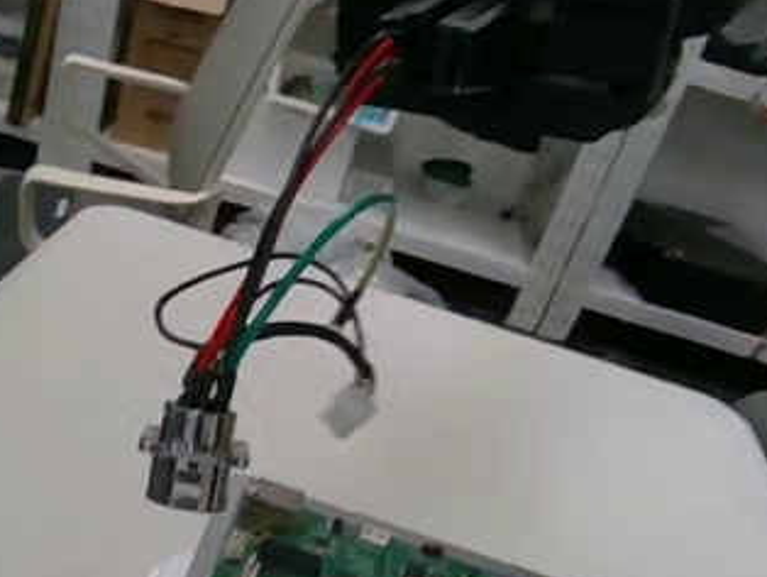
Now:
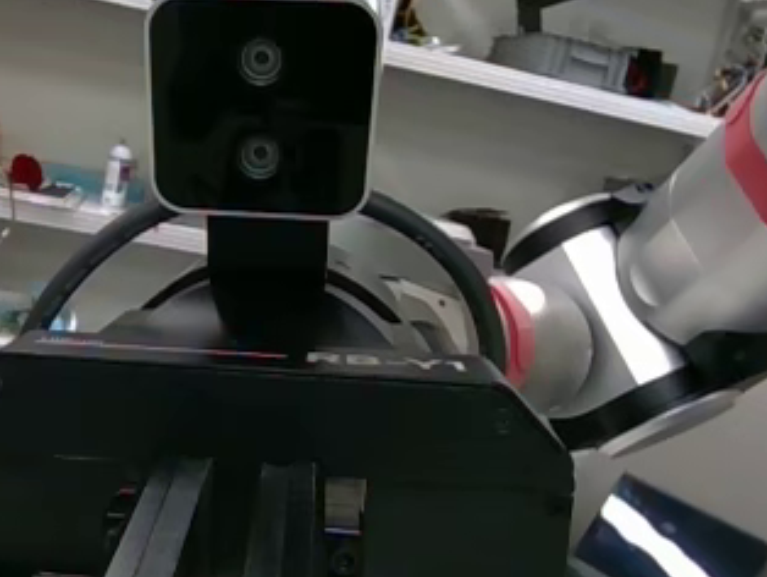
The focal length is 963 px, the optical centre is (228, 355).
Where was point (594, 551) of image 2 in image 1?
out of view
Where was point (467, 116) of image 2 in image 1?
out of view
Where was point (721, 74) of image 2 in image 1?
out of view
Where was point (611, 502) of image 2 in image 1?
out of view
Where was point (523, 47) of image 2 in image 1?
out of view
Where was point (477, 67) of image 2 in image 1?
out of view
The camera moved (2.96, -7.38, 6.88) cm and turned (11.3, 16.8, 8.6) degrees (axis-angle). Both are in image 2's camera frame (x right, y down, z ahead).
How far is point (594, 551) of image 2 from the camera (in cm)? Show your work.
In image 1: out of view, so can't triangulate
Estimated depth ≈ 183.3 cm
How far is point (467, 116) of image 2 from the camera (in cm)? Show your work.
In image 1: out of view, so can't triangulate
Estimated depth ≈ 302.4 cm
